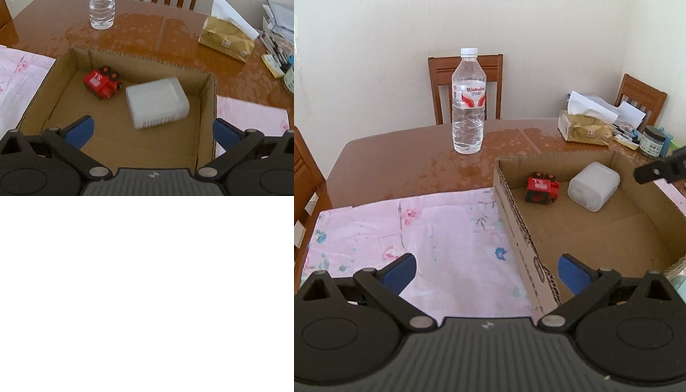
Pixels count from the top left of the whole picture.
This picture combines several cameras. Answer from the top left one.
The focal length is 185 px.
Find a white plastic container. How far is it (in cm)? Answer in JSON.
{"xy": [157, 102], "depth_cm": 25.8}
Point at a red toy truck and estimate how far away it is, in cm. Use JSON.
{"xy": [103, 85], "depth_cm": 28.1}
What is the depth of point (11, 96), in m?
0.279
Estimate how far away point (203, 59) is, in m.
0.404
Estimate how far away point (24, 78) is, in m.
0.310
